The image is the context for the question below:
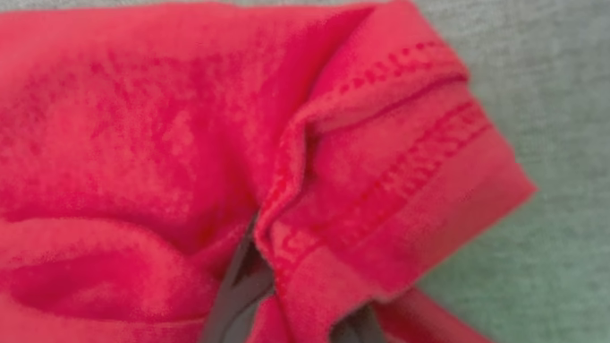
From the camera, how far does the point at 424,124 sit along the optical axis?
79 millimetres

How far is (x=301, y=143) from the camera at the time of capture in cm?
8.2

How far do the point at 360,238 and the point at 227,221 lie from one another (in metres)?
0.030

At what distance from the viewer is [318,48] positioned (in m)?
0.085

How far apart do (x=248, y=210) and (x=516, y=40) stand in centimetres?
6.3

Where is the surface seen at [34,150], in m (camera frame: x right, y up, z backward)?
(-0.061, 0.005, -0.097)

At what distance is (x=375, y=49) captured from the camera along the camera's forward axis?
8.1 centimetres

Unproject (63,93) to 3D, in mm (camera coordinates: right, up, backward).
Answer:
(-52, 17, -93)

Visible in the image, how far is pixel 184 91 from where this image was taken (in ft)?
0.295

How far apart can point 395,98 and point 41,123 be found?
0.249 feet

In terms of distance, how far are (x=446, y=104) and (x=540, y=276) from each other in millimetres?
39

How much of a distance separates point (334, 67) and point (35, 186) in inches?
2.88

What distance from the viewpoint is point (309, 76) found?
0.283ft

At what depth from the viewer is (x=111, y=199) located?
96mm

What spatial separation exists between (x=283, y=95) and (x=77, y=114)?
0.151ft

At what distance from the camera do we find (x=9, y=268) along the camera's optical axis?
0.323 ft

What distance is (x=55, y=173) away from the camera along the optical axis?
3.84 inches

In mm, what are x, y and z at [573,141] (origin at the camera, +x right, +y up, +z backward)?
(50, 6, -84)
